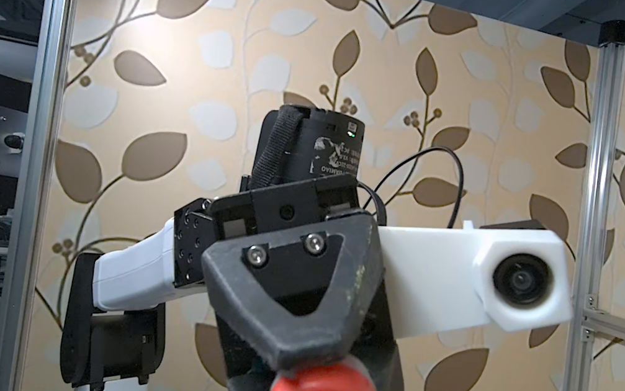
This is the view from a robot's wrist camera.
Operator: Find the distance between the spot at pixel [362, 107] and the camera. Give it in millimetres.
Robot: Approx. 793 mm
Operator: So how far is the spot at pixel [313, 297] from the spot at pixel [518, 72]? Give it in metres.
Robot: Approx. 0.847 m
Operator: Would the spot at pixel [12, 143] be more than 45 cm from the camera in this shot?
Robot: Yes
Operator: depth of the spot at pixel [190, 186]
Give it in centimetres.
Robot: Approx. 74.3 cm
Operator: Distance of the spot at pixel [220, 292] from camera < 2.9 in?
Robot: No
